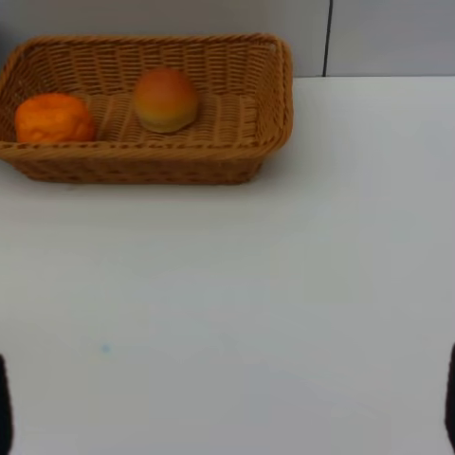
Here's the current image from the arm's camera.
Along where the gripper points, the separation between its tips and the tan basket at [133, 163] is 39.6 cm.
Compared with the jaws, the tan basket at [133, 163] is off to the left.
